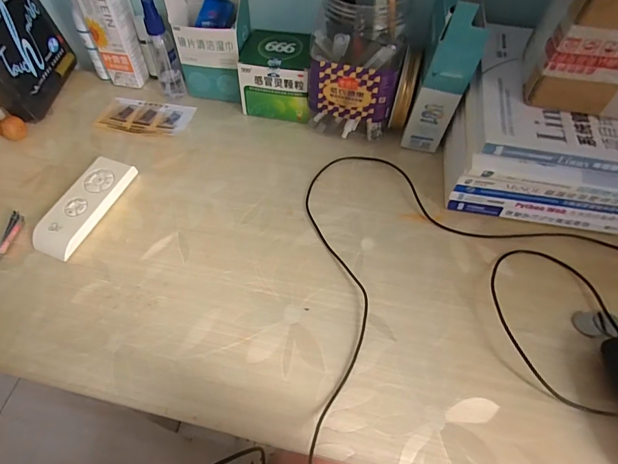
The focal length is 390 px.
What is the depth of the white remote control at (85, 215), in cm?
42.9
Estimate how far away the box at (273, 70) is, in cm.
48.9
